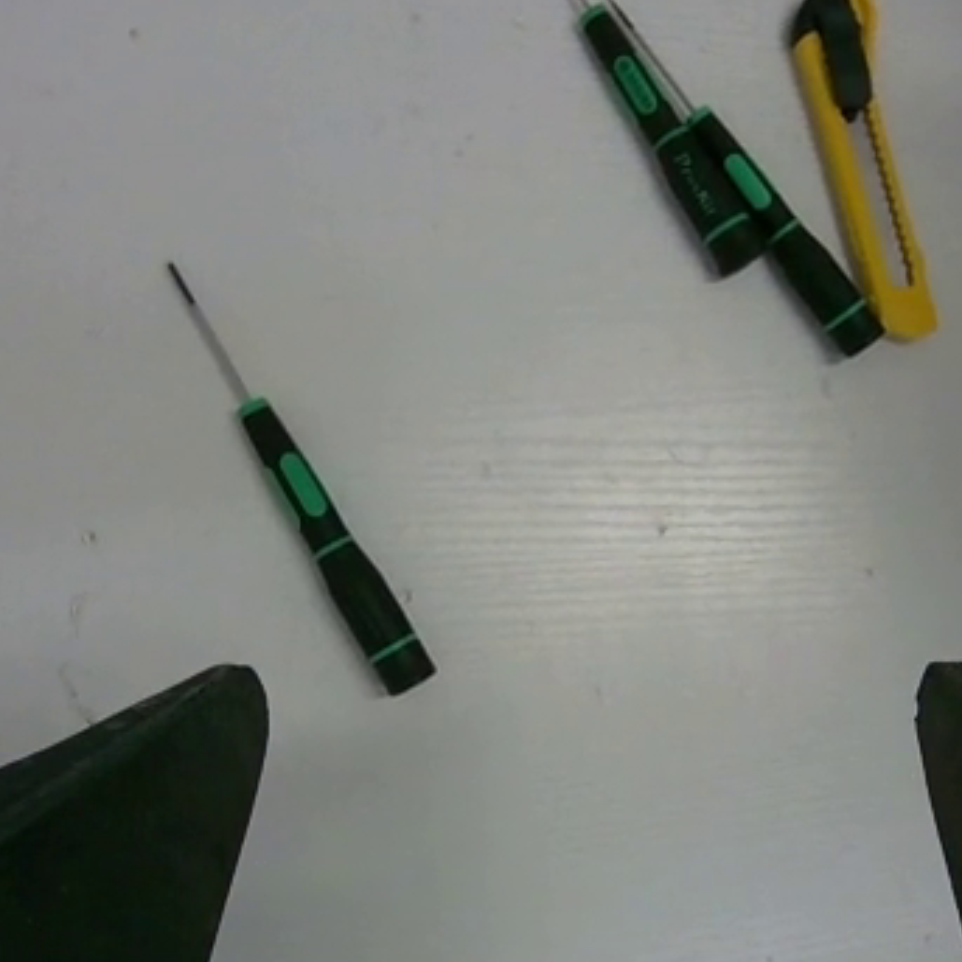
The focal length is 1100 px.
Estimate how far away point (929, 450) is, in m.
0.385
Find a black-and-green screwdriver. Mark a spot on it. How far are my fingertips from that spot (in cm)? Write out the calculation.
Where the fingertips would meet: pixel (586, 686), depth ≈ 14.9 cm
Black-and-green screwdriver: pixel (363, 598), depth ≈ 31.9 cm
Forward = object depth - fingertip depth = 31.9 - 14.9 = 17.0 cm
Right of the fingertips ≈ -7.2 cm
Down from the fingertips ≈ -0.7 cm
Straight-line distance = sqrt(forward^2 + right^2 + down^2) = sqrt(17.0^2 + (-7.2)^2 + (-0.7)^2) = 18.5 cm
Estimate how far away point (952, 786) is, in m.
0.135
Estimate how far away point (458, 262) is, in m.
0.345
